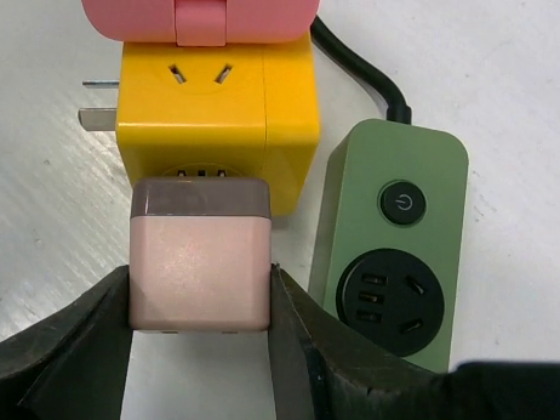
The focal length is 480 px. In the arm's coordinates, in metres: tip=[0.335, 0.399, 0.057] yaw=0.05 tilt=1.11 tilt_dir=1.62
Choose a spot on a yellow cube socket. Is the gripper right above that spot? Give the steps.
Yellow cube socket: pixel (229, 111)
Going straight down, the gripper lands at: (199, 280)
Offset right in the image ≈ 0.009 m
Offset up in the image ≈ 0.045 m
Image right, in the arm's axes = (cos(yaw), sin(yaw)) = (cos(0.05), sin(0.05)) = (0.999, 0.050)
Image up, in the arm's axes = (-sin(yaw), cos(yaw)) = (-0.050, 0.999)
Move = offset right × image right + offset up × image up = 0.009 × (0.999, 0.050) + 0.045 × (-0.050, 0.999) = (0.007, 0.045) m
Goal = tip + move = (0.335, 0.399) + (0.007, 0.045) = (0.342, 0.444) m
Length of the move = √(0.007² + 0.045²) = 0.046 m
Lined up (within 0.02 m)? 0.046 ≥ 0.02, so no
